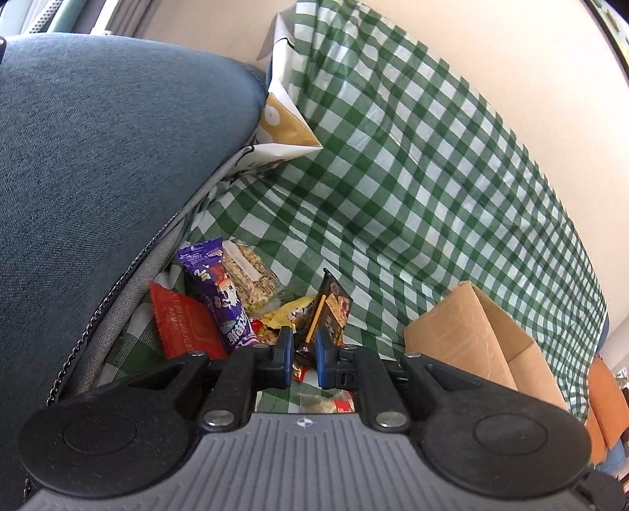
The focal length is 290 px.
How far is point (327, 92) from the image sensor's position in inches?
17.13

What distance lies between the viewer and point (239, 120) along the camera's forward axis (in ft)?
1.025

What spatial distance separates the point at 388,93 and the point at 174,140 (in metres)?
0.440

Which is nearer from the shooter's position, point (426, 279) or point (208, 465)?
point (208, 465)

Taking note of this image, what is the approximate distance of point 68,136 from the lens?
8.0 cm

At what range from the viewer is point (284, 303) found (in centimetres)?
31.7

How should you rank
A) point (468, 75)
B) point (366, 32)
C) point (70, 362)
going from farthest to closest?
1. point (468, 75)
2. point (366, 32)
3. point (70, 362)

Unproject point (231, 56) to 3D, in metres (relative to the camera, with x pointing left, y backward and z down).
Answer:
(0.191, -0.592, -0.525)

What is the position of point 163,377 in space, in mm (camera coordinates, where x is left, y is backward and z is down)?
(44, -79, 36)

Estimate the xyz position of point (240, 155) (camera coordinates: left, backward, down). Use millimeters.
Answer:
(79, -329, -128)

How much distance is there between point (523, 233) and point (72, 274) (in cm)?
84.0

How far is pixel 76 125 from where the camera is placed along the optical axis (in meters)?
0.084

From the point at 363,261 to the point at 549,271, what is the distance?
2.181ft

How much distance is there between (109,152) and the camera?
10.7 cm

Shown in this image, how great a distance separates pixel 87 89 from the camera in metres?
0.089

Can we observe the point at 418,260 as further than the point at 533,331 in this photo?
No

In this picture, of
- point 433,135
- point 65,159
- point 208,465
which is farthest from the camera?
point 433,135

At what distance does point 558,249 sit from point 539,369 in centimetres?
48.3

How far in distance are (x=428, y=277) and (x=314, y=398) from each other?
1.415 feet

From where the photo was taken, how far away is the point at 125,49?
129 mm

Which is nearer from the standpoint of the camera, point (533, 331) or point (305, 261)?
point (305, 261)

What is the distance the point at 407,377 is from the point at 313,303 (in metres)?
0.223

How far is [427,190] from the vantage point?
0.545 m
